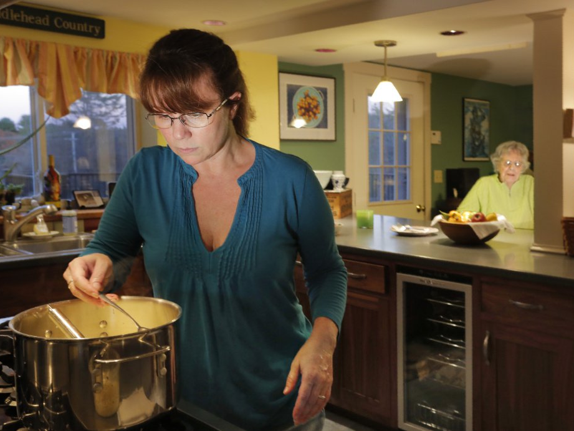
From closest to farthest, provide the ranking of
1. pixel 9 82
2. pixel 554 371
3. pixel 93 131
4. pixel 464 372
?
pixel 554 371, pixel 464 372, pixel 9 82, pixel 93 131

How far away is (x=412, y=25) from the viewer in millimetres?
3585

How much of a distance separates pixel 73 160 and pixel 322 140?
2088mm

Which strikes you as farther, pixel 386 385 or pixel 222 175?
pixel 386 385

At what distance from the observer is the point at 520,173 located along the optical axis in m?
4.48

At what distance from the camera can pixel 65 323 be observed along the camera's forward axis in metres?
0.96

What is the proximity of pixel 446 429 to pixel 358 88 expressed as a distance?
349cm

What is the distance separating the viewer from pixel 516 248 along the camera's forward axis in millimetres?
2982

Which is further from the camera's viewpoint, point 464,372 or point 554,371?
point 464,372

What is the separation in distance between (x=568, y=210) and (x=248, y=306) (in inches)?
87.0

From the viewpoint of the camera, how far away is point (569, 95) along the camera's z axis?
2.86 m

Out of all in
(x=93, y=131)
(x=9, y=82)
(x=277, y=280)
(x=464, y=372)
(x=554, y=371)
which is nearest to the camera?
(x=277, y=280)

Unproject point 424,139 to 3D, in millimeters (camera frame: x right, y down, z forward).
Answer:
(1466, -809, 6451)

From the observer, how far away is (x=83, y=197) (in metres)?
3.98

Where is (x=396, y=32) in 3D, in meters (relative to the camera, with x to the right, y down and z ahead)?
(0.68, -1.14, 3.79)

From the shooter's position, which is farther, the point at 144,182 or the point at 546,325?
the point at 546,325

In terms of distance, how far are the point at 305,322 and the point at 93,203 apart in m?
2.99

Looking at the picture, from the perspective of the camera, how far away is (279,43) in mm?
4157

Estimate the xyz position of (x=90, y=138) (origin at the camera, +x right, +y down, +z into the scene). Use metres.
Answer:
(-1.35, -0.53, 4.18)

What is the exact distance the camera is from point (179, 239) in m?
1.21

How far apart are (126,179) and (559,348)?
1.85 metres

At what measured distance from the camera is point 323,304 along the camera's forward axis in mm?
1193

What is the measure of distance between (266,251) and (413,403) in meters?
2.06
